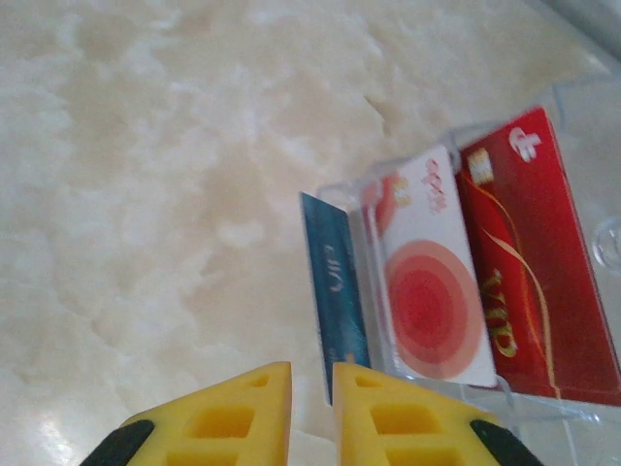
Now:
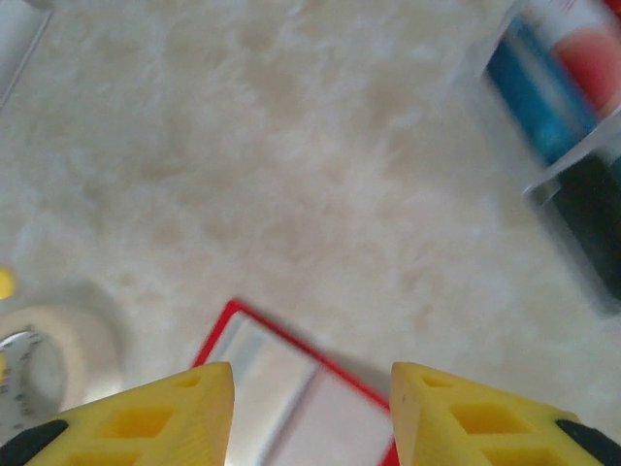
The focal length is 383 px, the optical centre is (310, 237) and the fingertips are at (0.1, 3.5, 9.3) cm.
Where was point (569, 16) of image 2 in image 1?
[432, 219]
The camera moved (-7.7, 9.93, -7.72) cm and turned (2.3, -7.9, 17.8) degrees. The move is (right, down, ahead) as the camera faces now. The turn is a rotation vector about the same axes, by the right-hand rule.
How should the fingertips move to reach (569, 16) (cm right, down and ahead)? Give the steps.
Same point in image 1: (432, 219)
Lens distortion: small
Corrected for the turn = (432, 219) rotated by (-2.3, 7.9, -17.8) degrees = (482, 187)
Disparity in y = 187 − 16 = 171 px
Pixels from centre = 187 − 237 = -50 px
Depth = (focal length × move down − pixels from centre × move ahead) / disparity = (383 × 9.93 − (-50) × (-7.72)) / 171 = (3803.19 − 386) / 171 = 3417.19 / 171 = 20.0 cm
Right of the camera ≈ 13.7 cm
Down from the camera ≈ -11.7 cm
From the fingertips = (right, down, depth) − fingertips = (13.7, -11.7, 20.0) − (0.1, 3.5, 9.3) = (13.6, -15.2, 10.7) cm
If I closed now, would that point be between the fingertips? no
